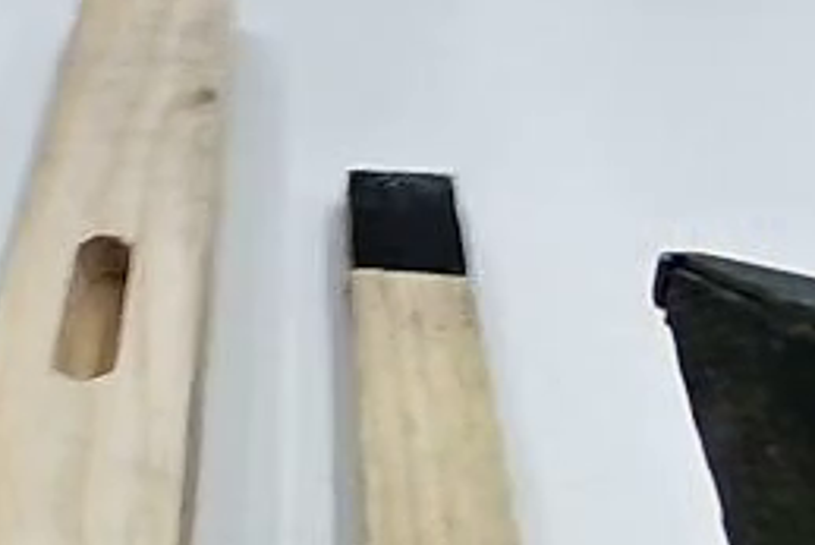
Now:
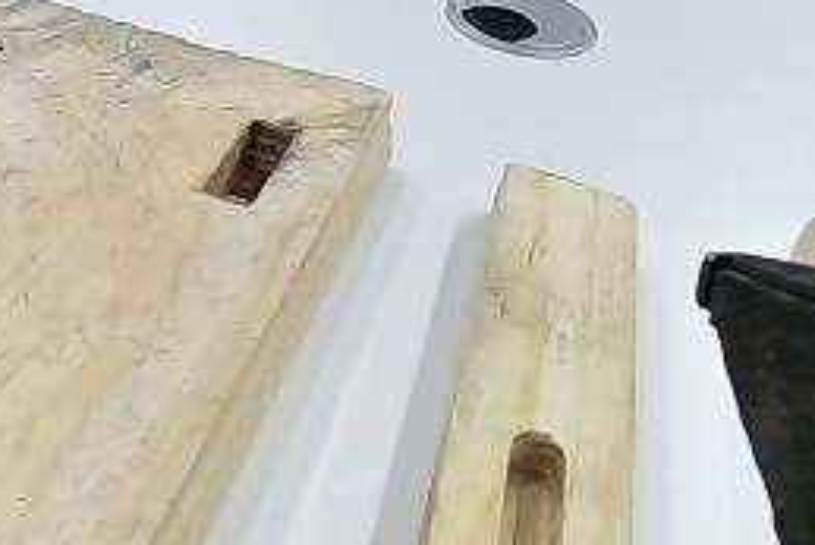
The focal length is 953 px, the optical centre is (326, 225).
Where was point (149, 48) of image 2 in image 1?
out of view
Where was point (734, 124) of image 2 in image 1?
out of view
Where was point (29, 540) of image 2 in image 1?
out of view
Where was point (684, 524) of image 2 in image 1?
out of view
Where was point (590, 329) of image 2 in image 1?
out of view
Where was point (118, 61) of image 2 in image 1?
out of view
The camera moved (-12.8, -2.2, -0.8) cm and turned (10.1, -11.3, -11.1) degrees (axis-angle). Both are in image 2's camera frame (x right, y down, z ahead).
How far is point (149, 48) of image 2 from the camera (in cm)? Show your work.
Same point in image 1: out of view, so can't triangulate
Depth by eye ≈ 27.3 cm
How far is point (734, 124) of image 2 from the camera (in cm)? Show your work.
Same point in image 1: out of view, so can't triangulate
Depth by eye ≈ 32.0 cm
